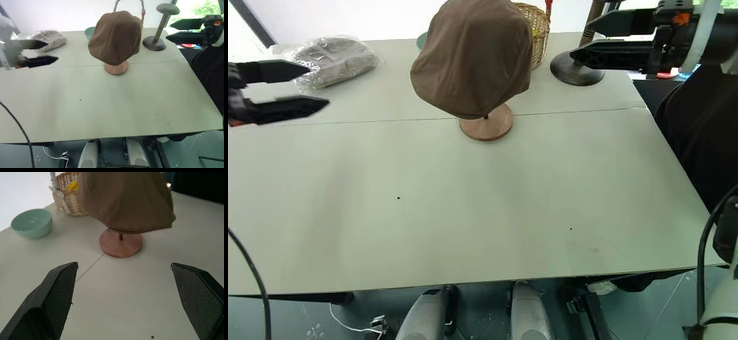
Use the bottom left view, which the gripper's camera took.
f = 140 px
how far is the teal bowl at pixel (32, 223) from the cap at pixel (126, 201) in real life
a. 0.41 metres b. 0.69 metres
a
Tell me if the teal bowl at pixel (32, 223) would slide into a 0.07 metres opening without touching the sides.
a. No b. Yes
a
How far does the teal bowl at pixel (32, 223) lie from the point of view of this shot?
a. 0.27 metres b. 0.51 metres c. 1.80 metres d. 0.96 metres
b
